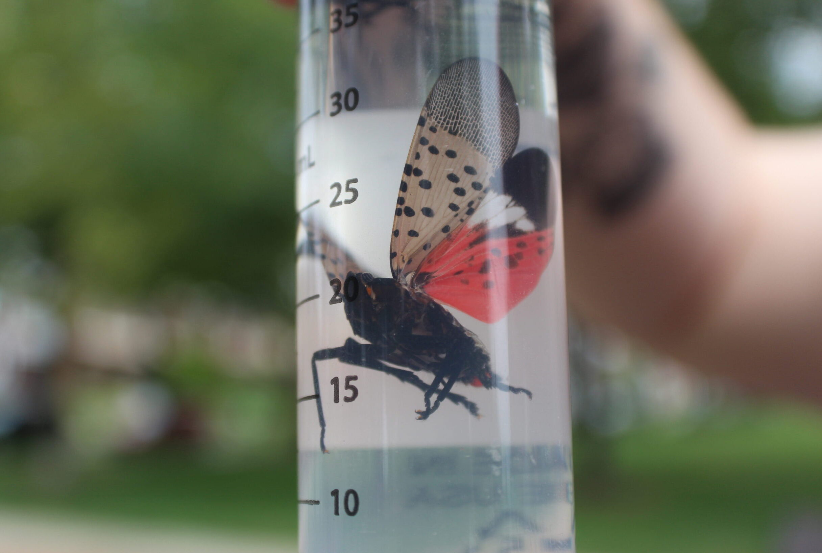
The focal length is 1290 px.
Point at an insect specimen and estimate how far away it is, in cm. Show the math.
Pixel: (446, 242)
Opposite edges: (324, 449), (505, 77)
Apparent size = sqrt((505 - 324)^2 + (449 - 77)^2) = 414 px
True size: about 4.1 cm
Depth = focal length * true size / apparent size = 1290 * 4.1 / 414 = 12.8 cm
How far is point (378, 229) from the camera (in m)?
0.13
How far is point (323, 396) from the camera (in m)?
0.13
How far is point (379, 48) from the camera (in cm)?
13.1
